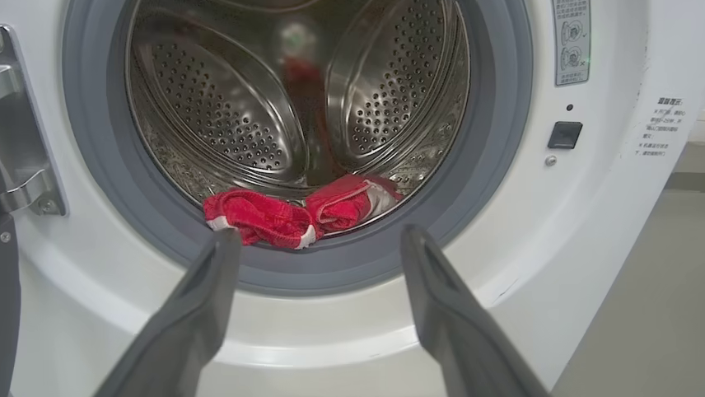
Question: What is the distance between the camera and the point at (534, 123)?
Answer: about 12.3 inches

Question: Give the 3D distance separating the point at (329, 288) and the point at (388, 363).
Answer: about 4.2 inches

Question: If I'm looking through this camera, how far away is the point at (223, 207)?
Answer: about 14.6 inches

